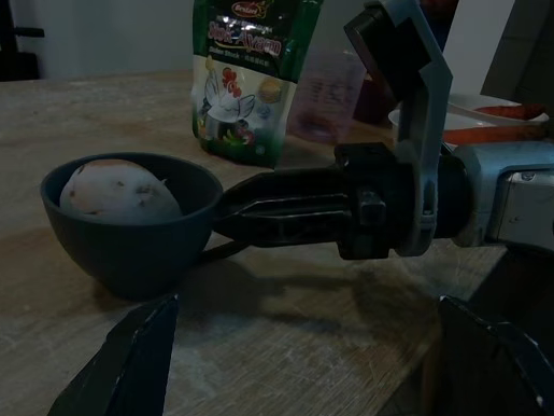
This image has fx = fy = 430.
The dark bowl is roughly 0.087 m across.
